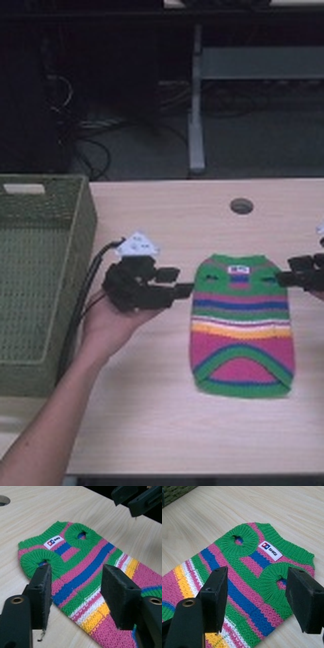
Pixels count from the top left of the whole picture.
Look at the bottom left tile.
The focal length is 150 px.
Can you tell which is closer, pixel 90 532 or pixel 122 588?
pixel 122 588

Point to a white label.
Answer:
[53,542]

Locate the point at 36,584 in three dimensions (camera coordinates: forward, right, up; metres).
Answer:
(0.074, -0.024, -0.009)

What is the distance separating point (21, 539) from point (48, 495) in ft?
0.601

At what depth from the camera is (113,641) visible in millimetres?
173

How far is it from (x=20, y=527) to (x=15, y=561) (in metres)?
0.085

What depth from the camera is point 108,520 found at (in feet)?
1.180

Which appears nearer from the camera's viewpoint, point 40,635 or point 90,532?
point 40,635

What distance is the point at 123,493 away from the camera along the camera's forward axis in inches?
9.26

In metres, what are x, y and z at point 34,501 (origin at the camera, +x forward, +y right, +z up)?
(0.334, -0.111, 0.155)

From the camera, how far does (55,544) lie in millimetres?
245

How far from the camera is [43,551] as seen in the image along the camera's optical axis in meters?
0.231

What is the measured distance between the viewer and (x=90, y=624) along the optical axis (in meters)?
0.177

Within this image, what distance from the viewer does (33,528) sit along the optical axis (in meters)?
0.272

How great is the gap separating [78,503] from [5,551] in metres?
0.236

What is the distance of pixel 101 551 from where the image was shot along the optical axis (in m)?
0.264

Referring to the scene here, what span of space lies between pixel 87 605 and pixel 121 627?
11.3cm

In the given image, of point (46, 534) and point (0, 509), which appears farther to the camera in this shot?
point (0, 509)
